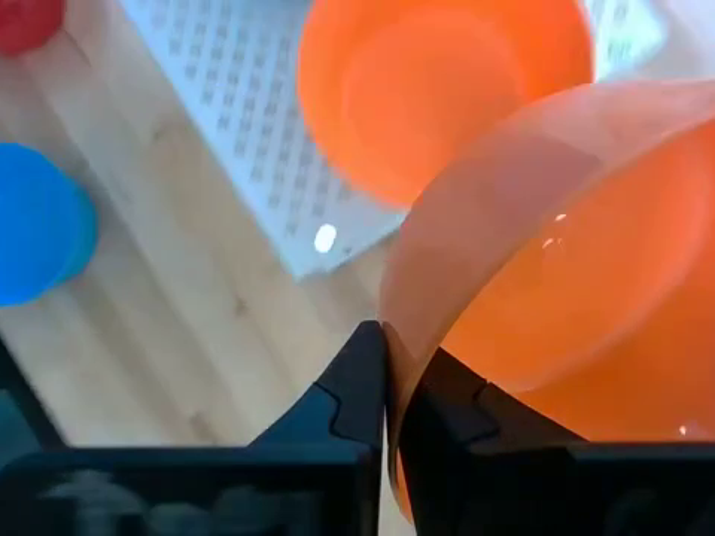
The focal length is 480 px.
Any orange bowl in view?
Yes.
